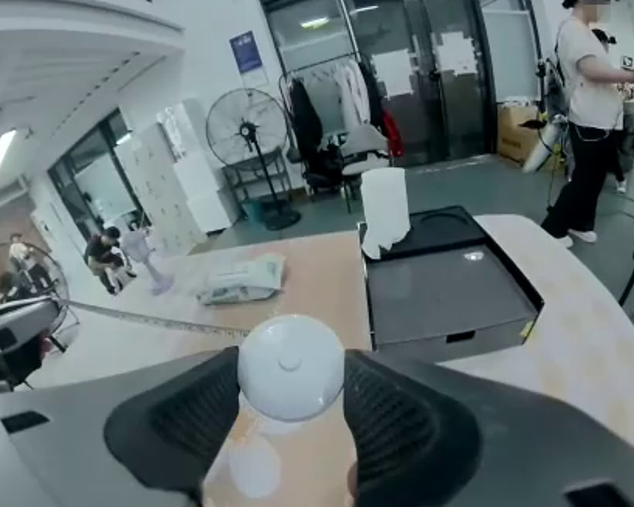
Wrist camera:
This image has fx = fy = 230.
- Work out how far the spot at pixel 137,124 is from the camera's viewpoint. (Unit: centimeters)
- 255.2 centimeters.
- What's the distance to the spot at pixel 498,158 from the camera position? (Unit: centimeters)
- 273.4 centimeters.
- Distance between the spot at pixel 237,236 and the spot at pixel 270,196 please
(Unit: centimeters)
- 76.2 centimeters.
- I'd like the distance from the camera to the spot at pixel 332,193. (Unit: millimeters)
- 2993 millimeters.
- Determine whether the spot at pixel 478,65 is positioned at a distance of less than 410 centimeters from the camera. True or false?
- True.
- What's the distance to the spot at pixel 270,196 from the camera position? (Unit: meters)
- 3.040 meters.
